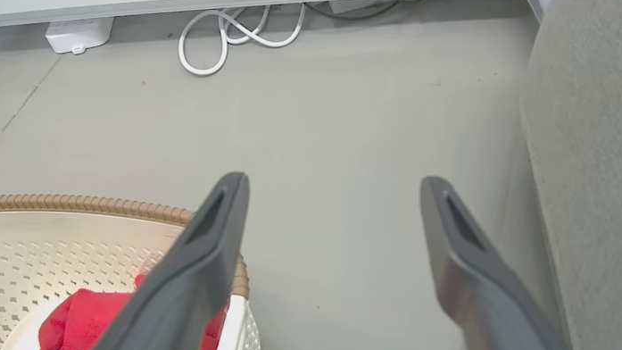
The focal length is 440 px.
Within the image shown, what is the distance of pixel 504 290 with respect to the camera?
0.071m

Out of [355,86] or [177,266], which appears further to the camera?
[355,86]

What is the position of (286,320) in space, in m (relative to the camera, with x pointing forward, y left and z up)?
(0.414, 0.024, -0.137)

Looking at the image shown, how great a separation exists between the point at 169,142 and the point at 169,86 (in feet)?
0.375

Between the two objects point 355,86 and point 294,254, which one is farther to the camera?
point 355,86

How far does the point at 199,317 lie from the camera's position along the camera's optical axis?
78 millimetres

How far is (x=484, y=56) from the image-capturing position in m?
0.595

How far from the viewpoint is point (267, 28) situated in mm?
694

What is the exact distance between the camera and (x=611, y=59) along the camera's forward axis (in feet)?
0.692

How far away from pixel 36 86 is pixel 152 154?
27.7 cm

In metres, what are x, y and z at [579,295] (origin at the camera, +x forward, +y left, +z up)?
(0.237, -0.152, -0.069)

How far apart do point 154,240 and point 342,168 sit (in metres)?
0.240

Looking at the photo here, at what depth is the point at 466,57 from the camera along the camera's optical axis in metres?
0.598

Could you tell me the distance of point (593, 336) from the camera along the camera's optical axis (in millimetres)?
219

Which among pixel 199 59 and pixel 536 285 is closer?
pixel 536 285

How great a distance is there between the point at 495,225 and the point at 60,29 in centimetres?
72.1

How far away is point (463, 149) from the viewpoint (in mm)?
504
